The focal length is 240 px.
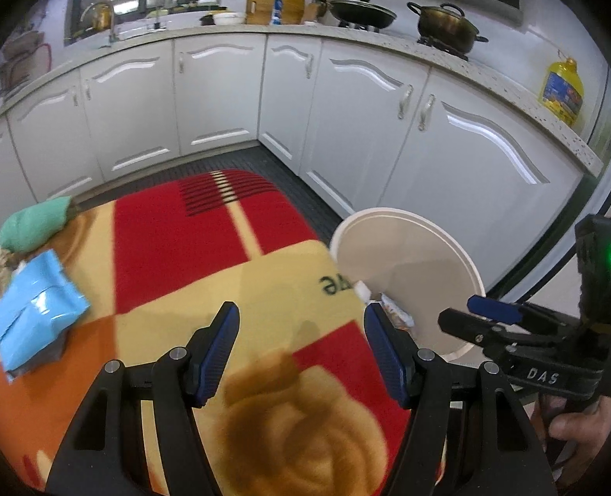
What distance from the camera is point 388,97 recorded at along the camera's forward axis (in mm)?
560

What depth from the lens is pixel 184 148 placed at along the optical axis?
1.085 m

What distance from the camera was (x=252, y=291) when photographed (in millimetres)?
176

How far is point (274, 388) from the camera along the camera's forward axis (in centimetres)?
13.3

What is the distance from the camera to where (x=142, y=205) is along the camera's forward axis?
216 mm

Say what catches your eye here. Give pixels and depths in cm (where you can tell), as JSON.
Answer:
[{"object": "blanket", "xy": [211, 244], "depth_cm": 19.9}, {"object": "blue packet", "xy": [35, 306]}]

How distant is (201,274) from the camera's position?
0.178 m

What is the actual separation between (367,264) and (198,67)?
1122 mm

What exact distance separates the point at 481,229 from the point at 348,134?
0.525m

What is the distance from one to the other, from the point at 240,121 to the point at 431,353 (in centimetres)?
137.7

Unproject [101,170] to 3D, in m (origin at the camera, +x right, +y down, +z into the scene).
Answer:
(-1.026, -0.399, 0.840)

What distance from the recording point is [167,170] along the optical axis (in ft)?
3.588

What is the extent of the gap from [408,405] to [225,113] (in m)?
1.350

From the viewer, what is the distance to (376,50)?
50.0 centimetres

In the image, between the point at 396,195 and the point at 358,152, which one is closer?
the point at 396,195

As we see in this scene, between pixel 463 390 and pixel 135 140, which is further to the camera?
pixel 135 140

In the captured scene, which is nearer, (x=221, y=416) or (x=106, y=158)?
(x=221, y=416)

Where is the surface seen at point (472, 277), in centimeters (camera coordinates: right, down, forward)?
(28.1, 4.8, 33.1)
